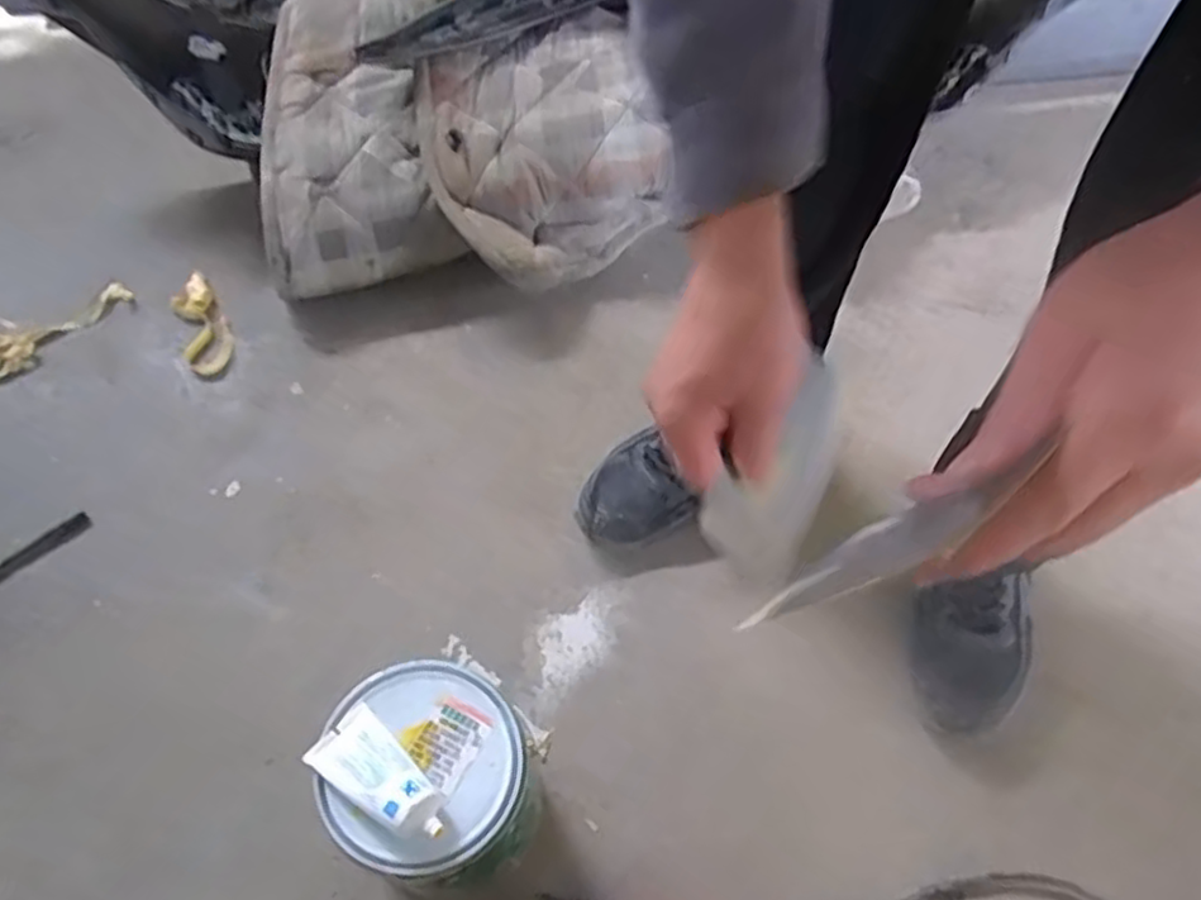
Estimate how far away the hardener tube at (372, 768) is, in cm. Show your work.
Opposite edges: (329, 730), (435, 835)
True size ≈ 10.7 cm
Apparent size = √((435 - 329)² + (835 - 730)²) = 149 px
Focal length ≈ 850 px
Distance from the camera = focal length · true size / apparent size = 850 · 10.7 / 149 = 61.0 cm
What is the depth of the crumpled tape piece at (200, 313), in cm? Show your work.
Opposite edges: (184, 283), (223, 376)
True size ≈ 12.7 cm
Apparent size = √((223 - 184)² + (376 - 283)²) = 101 px
Distance from the camera = focal length · true size / apparent size = 850 · 12.7 / 101 = 106.9 cm
